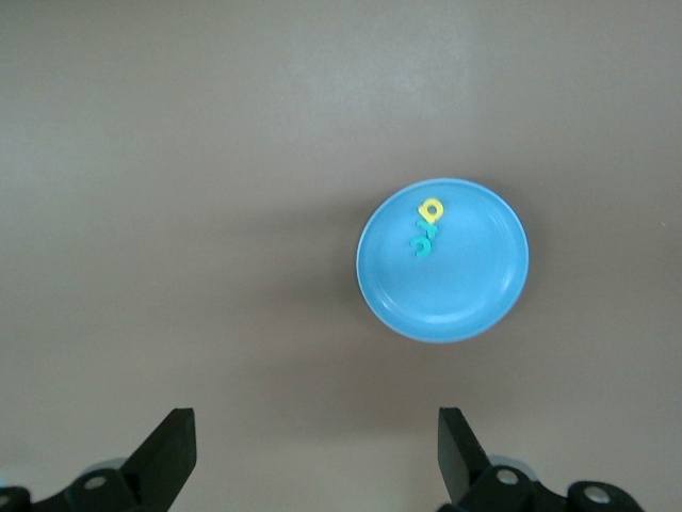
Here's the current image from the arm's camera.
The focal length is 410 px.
How far should the end effector advance along its axis to be level with the blue plate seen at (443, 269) (cm)? Moving straight along its axis, the tool tip reaches the level of the blue plate after 33.5cm.
how far left or right do the fingers have to go to be in line with the blue plate
Report lengths in cm. With respect to the gripper tips, the lateral displacement of the blue plate is 12.9cm to the right.
